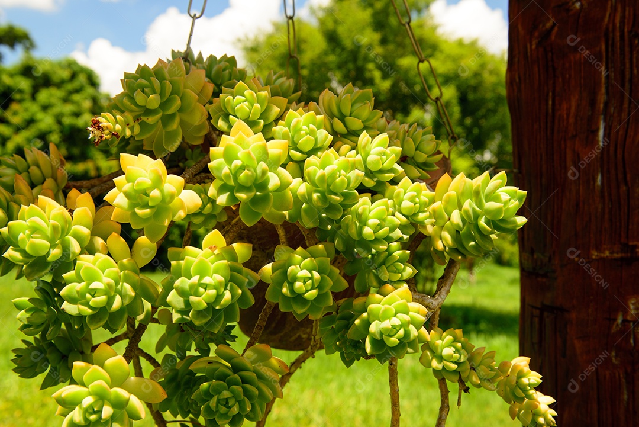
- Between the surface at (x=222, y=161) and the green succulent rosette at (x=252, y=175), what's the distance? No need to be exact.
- 1 in
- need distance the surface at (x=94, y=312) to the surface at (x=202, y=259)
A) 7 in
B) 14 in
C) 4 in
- C
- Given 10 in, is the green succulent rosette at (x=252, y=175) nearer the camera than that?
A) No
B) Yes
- A
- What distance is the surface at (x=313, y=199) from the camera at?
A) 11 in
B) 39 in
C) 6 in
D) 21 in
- D
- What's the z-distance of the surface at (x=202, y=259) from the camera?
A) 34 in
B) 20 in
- B
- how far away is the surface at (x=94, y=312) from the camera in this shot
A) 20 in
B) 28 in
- A
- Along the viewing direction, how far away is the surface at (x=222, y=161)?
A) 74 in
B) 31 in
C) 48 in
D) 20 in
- D
